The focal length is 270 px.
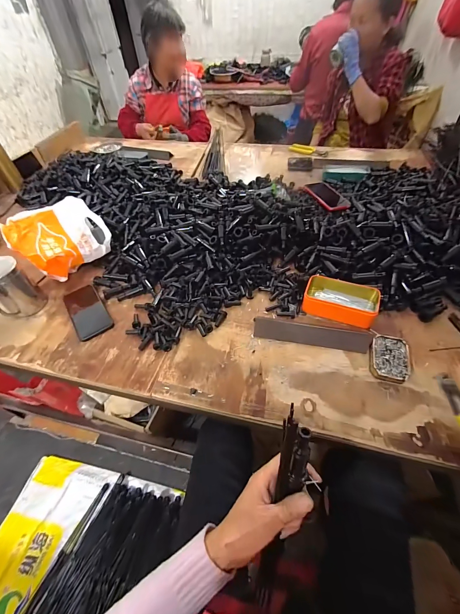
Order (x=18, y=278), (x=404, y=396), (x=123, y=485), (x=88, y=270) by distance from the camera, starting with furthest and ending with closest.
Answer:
(x=123, y=485), (x=88, y=270), (x=18, y=278), (x=404, y=396)

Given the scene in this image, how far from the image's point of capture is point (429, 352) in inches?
19.88

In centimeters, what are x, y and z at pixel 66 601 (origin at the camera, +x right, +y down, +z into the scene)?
(-48.5, 87.0, 79.8)

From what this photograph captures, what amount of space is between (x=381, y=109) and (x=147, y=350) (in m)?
1.234

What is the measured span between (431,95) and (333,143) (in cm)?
62.5

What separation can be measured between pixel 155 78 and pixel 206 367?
1.506m

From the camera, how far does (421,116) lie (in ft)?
4.666

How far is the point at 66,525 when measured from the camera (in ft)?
3.061

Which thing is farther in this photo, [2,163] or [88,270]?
[2,163]

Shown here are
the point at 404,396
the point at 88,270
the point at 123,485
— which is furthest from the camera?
the point at 123,485

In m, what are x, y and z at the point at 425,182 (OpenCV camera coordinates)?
(0.549, -0.349, 0.756)

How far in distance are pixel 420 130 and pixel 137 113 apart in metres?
1.484

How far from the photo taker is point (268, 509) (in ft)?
0.975

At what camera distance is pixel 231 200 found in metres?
0.774

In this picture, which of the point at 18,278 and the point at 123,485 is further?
the point at 123,485

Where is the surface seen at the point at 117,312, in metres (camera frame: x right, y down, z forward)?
(-0.258, 0.012, 0.620)

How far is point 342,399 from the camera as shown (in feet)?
1.537

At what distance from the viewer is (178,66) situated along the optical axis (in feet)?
3.969

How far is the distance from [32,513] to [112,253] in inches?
38.40

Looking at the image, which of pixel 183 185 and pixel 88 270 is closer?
pixel 88 270

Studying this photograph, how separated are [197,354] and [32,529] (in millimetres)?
987

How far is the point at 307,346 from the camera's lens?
1.757 feet

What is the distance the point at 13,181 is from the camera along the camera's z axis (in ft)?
3.197
